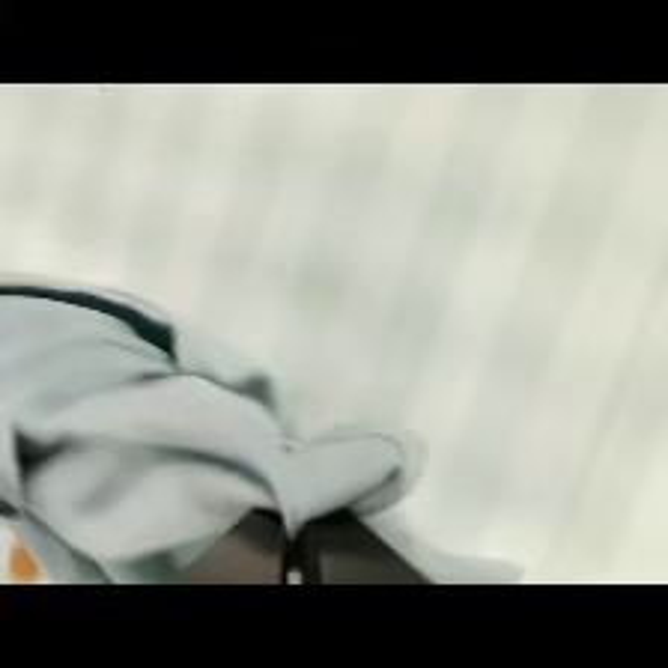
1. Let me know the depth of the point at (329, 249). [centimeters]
52.2 cm
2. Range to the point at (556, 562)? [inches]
17.7 in
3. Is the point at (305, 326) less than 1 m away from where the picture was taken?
yes
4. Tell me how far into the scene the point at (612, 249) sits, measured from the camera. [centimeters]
44.6 cm
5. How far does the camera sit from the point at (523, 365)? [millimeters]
466 mm
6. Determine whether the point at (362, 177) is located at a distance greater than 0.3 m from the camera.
yes
